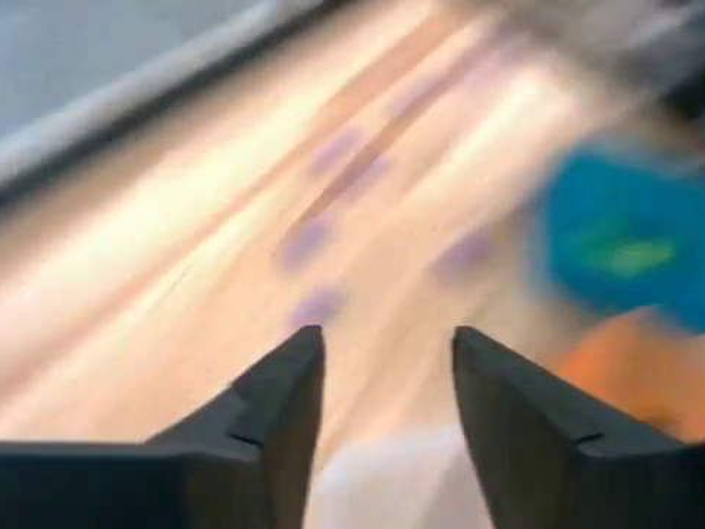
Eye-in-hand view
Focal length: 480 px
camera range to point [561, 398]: 7.1 cm.
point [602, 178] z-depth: 41.8 cm.
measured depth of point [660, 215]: 44.1 cm.
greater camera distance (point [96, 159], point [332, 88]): Point [332, 88].
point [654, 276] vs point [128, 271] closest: Point [128, 271].
